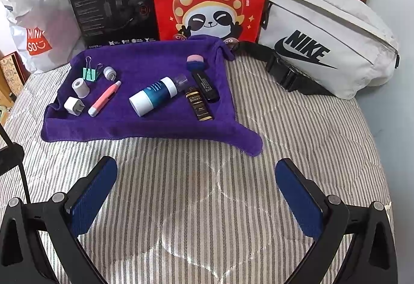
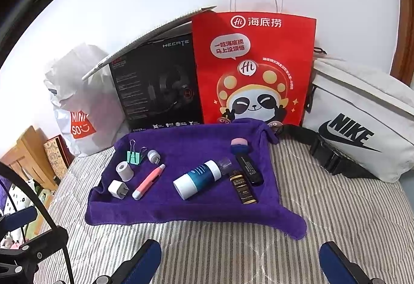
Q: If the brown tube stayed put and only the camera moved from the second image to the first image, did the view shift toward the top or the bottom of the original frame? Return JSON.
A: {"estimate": "the bottom"}
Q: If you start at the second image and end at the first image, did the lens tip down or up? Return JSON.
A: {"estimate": "down"}
